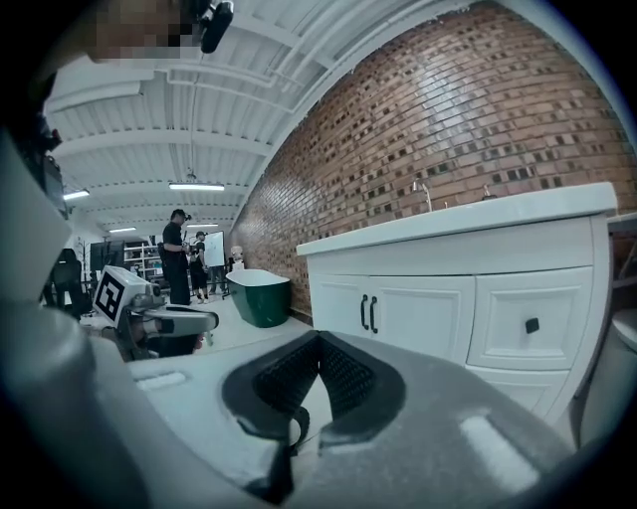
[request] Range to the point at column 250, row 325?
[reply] 1.6 m
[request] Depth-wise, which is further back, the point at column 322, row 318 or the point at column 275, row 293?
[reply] the point at column 275, row 293
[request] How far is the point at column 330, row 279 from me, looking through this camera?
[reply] 0.6 m
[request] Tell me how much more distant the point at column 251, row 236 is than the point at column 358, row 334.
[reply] 2.7 m
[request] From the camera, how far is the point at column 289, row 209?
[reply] 1.8 m
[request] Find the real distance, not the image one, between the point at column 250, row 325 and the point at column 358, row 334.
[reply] 1.6 m
